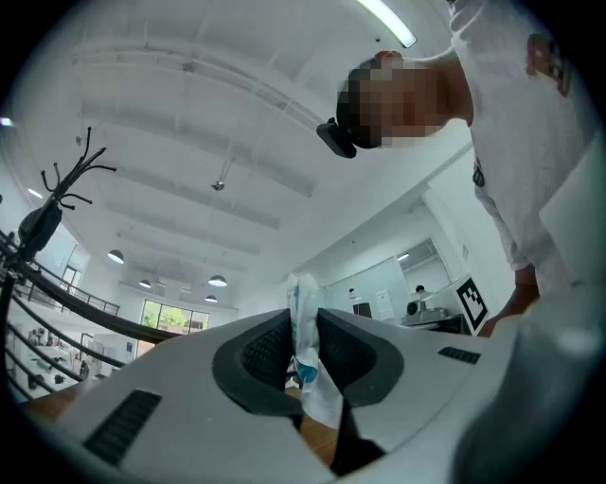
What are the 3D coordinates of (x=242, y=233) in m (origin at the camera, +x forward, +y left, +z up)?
(4.635, 2.037, 0.320)

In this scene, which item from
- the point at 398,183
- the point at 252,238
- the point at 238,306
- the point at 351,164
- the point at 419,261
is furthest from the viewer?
the point at 238,306

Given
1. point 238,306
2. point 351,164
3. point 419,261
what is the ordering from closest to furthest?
point 351,164 < point 419,261 < point 238,306

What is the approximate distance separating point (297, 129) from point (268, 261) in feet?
12.81

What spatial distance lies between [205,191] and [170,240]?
312.9cm

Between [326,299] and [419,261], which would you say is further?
[326,299]

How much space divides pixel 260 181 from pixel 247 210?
3.476ft

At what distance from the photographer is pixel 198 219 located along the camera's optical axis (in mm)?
3899

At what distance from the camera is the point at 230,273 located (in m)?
6.40

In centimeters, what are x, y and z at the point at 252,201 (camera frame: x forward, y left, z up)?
(362.4, 135.1, 108.7)

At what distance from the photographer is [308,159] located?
2771 mm

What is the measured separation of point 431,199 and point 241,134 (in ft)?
14.08

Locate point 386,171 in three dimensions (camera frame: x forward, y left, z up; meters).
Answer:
(1.993, -1.359, 1.155)

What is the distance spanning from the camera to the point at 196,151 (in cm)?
220.6

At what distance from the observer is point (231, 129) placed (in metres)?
2.08

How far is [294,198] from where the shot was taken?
365.6 cm

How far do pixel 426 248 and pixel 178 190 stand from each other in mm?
6906

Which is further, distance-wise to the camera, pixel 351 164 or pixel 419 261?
pixel 419 261

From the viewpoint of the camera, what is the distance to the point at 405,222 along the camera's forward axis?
354.3 centimetres

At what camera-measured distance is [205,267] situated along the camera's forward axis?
228.91 inches

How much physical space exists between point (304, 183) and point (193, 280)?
7.37 m

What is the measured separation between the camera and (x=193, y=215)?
12.175 feet

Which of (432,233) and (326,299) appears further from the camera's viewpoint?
(326,299)
